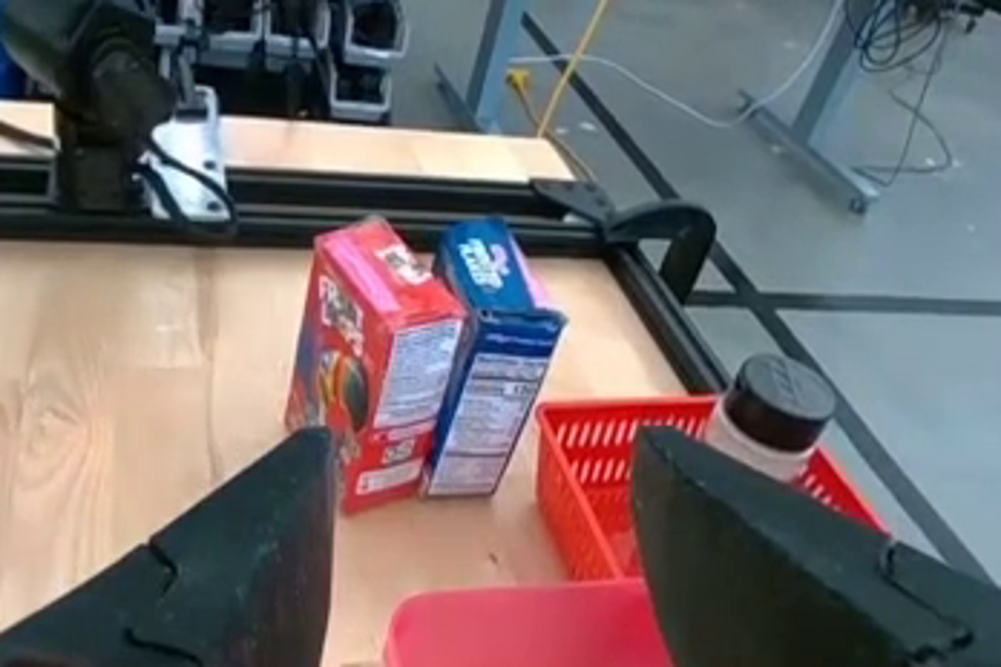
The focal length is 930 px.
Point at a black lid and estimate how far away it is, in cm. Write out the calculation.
Pixel: (778, 401)
Edges: (734, 379), (824, 424)
Size in pixels = √((824 - 734)² + (424 - 379)²) = 101 px
Physical size ≈ 4.2 cm
Distance = focal length × physical size / size in pixels = 930 × 4.2 / 101 = 38.7 cm
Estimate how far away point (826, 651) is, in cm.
6.7
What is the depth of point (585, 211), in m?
0.704
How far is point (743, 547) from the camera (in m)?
0.078
